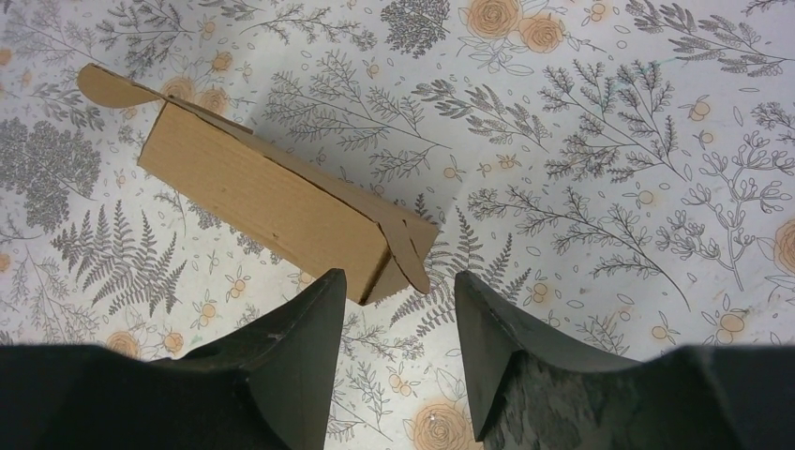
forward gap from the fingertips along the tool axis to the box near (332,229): 6.1 cm
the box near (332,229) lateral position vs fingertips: 3.7 cm left
